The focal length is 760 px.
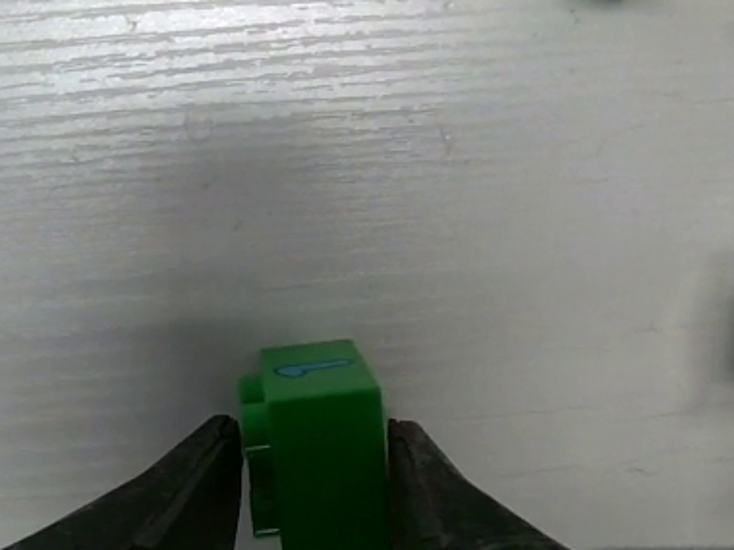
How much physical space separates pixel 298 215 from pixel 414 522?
2.75 inches

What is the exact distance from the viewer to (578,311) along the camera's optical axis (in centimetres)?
16.1

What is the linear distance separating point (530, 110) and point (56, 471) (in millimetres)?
118

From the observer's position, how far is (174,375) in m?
0.149

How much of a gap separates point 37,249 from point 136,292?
0.019 metres

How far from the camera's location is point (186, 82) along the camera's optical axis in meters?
0.140

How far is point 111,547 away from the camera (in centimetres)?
8.0

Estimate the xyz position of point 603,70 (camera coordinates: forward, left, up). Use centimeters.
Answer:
(15.3, -4.6, 3.9)

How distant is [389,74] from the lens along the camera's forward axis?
0.146 meters

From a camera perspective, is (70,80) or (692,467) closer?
(70,80)

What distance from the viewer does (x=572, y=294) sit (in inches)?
6.31

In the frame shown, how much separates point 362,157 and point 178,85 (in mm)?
36

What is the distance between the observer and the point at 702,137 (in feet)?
0.522

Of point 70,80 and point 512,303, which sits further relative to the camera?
point 512,303

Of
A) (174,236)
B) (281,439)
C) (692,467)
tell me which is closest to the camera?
(281,439)

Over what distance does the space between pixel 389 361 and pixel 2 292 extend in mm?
76

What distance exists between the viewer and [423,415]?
0.523 ft

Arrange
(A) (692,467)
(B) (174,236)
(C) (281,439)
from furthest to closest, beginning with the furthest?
1. (A) (692,467)
2. (B) (174,236)
3. (C) (281,439)

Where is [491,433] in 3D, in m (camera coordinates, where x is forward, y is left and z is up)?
(0.163, -0.027, -0.034)

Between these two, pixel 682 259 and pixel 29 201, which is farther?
pixel 682 259

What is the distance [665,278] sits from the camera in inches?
6.42

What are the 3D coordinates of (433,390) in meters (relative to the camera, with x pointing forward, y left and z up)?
(0.159, -0.014, -0.024)
